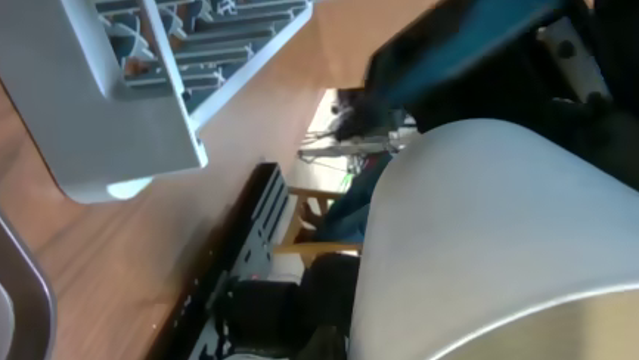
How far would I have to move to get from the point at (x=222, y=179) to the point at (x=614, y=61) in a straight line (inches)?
Around 15.9 in, point to point.
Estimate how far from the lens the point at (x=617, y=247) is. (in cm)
The camera is 6.4 cm from the point at (x=617, y=247).
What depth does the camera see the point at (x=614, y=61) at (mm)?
Maybe 147 mm.
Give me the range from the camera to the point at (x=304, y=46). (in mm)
Estimated at 767 mm.
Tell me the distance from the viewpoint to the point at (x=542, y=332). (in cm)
Depth: 12.8 cm.
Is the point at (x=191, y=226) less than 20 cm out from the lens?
no
